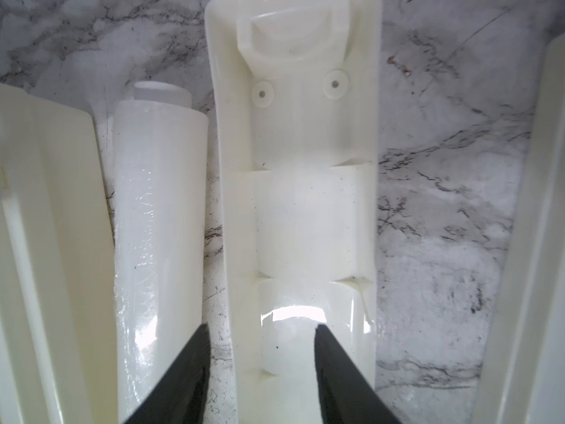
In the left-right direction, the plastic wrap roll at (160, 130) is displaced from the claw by 68 millimetres left.
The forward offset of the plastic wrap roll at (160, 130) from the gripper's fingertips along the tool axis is 93 millimetres.
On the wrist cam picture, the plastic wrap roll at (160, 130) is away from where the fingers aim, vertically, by 61 millimetres up.
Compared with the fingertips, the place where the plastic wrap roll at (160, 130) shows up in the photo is higher.
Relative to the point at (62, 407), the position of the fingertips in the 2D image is higher.
